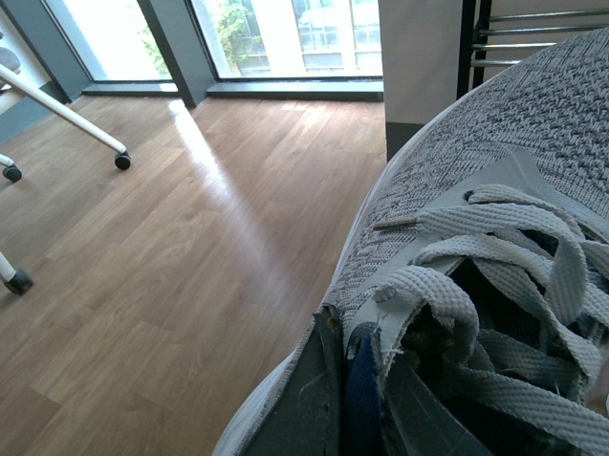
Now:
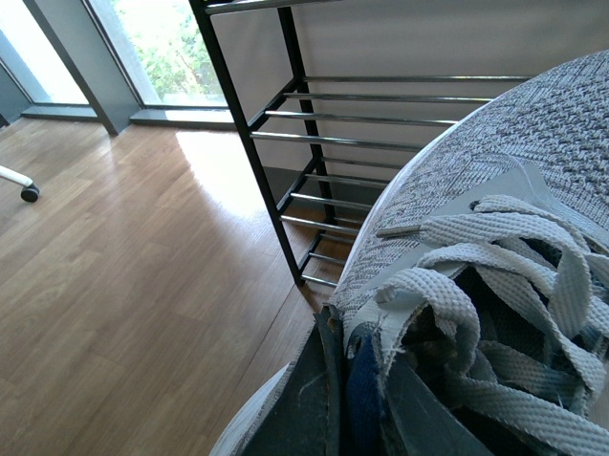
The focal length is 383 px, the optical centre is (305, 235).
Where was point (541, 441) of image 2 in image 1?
on the gripper
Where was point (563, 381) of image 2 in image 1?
on the gripper
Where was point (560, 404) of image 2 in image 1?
on the gripper
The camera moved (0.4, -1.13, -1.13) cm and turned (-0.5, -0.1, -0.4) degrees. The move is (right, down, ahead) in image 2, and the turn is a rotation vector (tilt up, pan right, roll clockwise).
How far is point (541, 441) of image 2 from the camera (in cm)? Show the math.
In image 1: it moves with the camera, so can't triangulate
Estimated depth ≈ 7.1 cm
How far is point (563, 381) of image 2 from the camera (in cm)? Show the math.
In image 1: it moves with the camera, so can't triangulate
Estimated depth ≈ 8.5 cm
